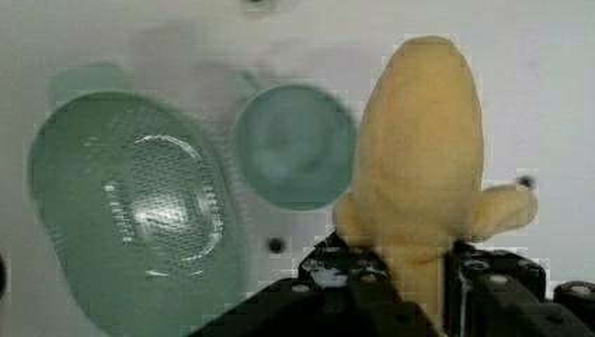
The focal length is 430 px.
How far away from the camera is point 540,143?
0.454 m

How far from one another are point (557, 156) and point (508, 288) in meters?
0.405

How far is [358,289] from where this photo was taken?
106 millimetres

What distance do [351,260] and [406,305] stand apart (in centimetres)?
3.9

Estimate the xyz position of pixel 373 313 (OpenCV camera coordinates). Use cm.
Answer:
(1.4, 2.9, 8.6)

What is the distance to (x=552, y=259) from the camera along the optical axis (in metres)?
0.443

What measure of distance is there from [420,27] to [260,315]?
43.2cm

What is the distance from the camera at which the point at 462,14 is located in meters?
0.465

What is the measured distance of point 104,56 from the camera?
45.9cm

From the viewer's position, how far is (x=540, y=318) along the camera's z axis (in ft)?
0.287

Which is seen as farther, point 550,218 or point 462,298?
point 550,218

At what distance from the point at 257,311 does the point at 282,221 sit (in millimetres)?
354

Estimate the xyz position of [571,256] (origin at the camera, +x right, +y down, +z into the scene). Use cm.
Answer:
(27.5, 9.4, 44.4)

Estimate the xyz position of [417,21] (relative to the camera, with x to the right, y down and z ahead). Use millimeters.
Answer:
(121, -154, 464)

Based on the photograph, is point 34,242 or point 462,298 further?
point 34,242

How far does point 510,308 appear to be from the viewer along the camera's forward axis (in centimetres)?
10.0

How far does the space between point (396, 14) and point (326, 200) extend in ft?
0.697

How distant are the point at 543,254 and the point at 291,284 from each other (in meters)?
0.423

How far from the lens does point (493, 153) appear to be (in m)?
0.455

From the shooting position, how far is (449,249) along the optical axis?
0.155 meters

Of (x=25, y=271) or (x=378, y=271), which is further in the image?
(x=25, y=271)
